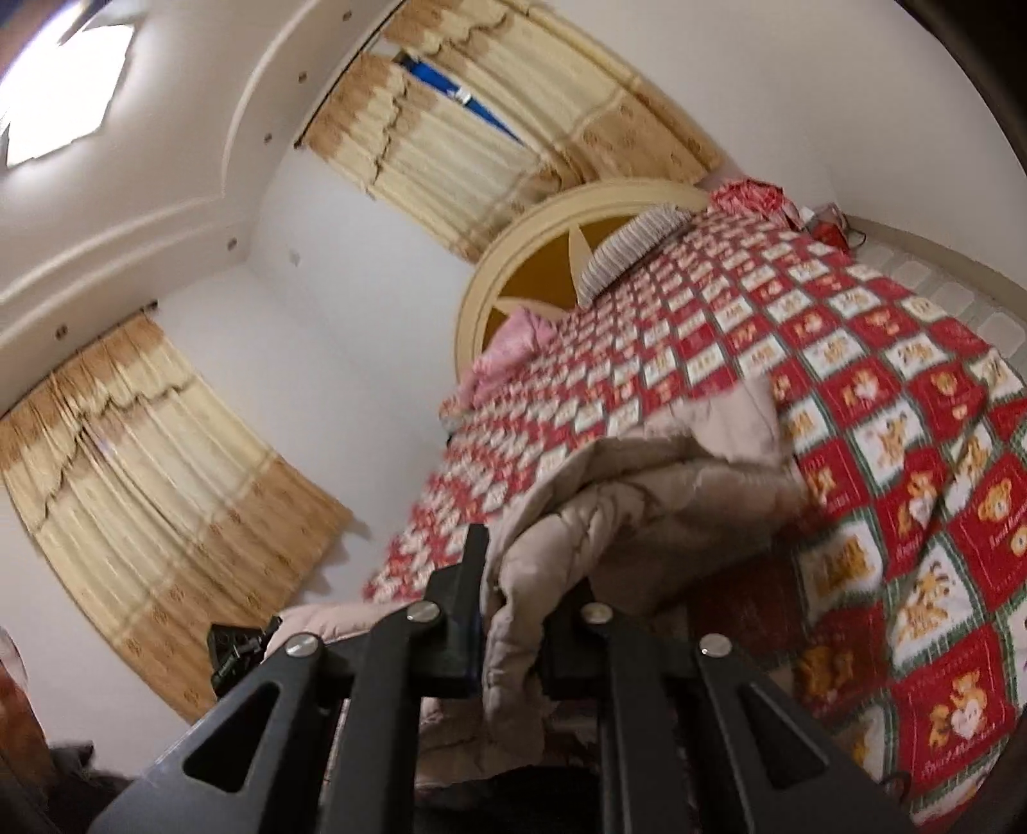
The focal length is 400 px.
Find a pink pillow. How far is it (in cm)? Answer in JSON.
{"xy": [526, 331], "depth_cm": 178.2}
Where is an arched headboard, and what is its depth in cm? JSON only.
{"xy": [529, 265], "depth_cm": 185.5}
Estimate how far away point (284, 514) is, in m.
1.816
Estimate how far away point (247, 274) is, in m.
2.326
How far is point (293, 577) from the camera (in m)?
1.677
